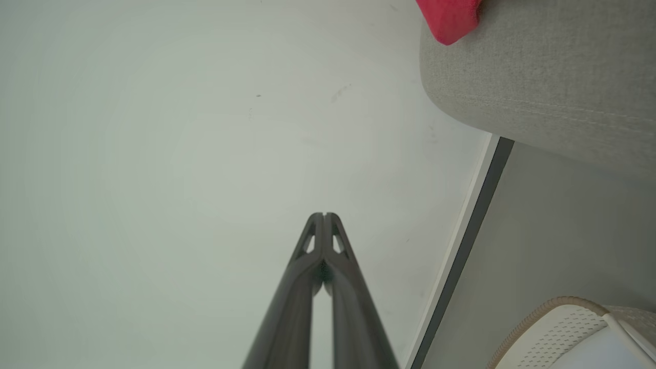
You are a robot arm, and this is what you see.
Point [242, 286] has a depth from the camera of 28 inches.
In this photo, of point [283, 169] and point [460, 313], the one closer to the camera is point [283, 169].
The distance from the camera to point [471, 172] is 24 inches.
The real-world distance between point [242, 286] and point [147, 46] is approximately 23 inches.
Along the camera's viewing axis, point [332, 133] is 21 inches out.
From point [471, 172] to point [167, 94] it is 28 inches.
From point [283, 169] to point [332, 133] it is 5 inches.
From the lens, point [167, 94] is about 20 inches away.
